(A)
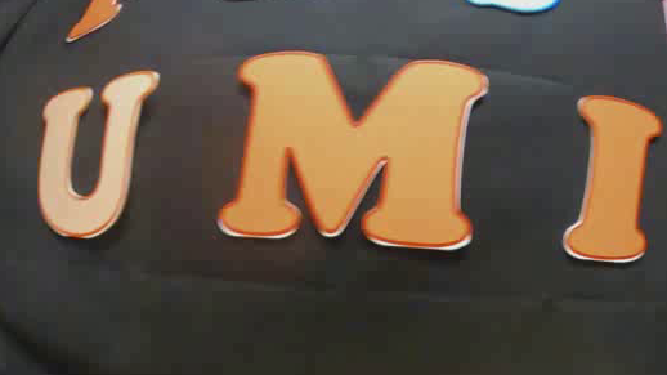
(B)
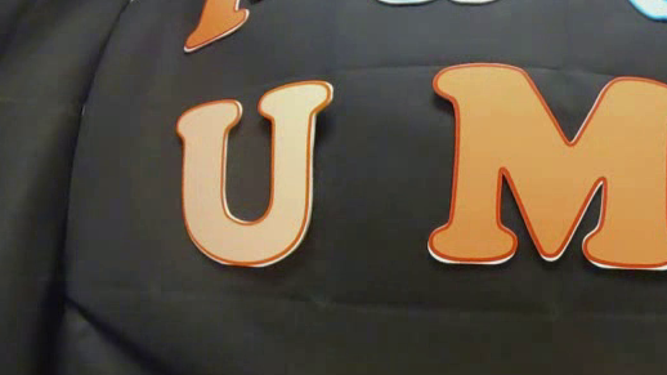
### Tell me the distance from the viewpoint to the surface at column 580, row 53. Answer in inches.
18.6 inches.

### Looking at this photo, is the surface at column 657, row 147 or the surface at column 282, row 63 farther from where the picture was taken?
The surface at column 282, row 63.

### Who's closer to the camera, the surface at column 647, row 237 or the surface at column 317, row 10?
The surface at column 647, row 237.

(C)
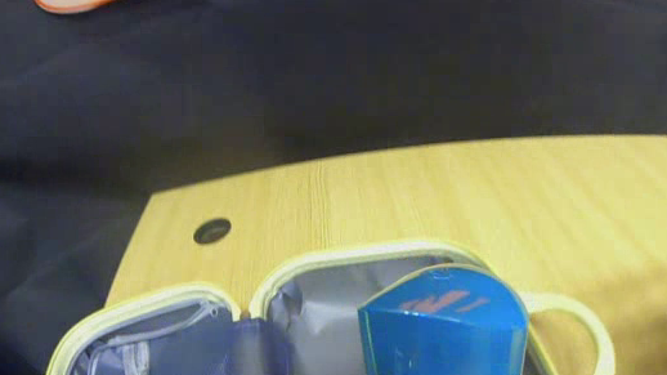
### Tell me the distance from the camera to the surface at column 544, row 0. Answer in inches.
18.7 inches.

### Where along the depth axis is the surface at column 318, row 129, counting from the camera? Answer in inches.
25.0 inches.

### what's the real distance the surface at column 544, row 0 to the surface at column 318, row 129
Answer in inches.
15.5 inches.

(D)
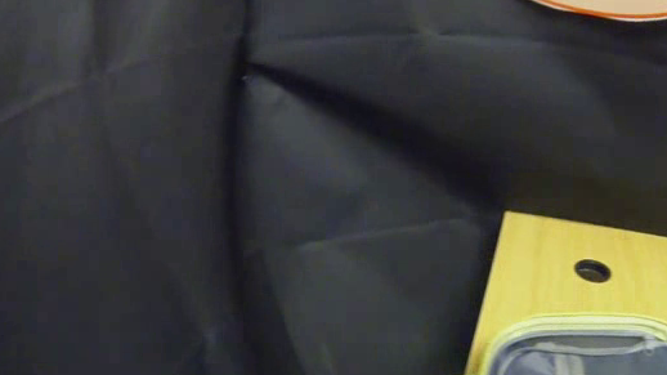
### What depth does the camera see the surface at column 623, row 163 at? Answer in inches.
20.2 inches.

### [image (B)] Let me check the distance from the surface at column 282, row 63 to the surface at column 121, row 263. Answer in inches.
18.6 inches.

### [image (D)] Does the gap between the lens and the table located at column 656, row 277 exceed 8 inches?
Yes.

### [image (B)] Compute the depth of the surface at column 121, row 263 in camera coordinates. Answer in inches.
27.0 inches.

